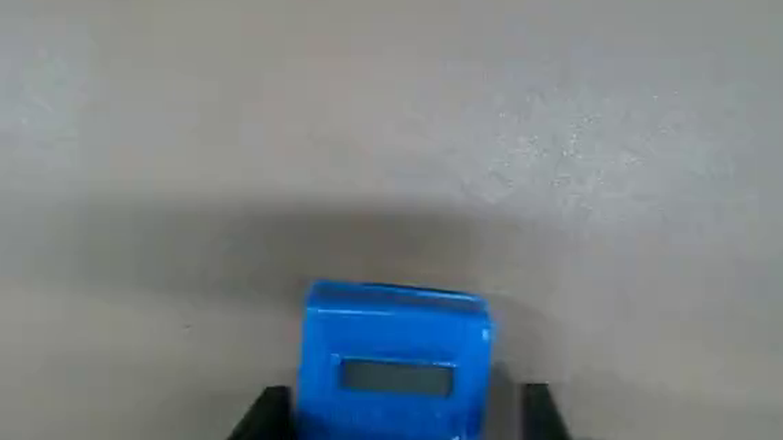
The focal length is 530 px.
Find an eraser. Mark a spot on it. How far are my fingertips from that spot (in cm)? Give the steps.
Where the fingertips would meet: pixel (411, 399), depth ≈ 15.6 cm
Eraser: pixel (391, 389), depth ≈ 13.8 cm
Ahead = object depth − fingertip depth = 13.8 − 15.6 = -1.8 cm
Right of the fingertips ≈ -0.4 cm
Down from the fingertips ≈ -0.9 cm
Straight-line distance = √(ahead² + right² + down²) = √((-1.8)² + (-0.4)² + (-0.9)²) = 2.1 cm
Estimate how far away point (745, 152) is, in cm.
17.1
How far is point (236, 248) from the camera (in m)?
0.17
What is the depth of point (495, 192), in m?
0.17
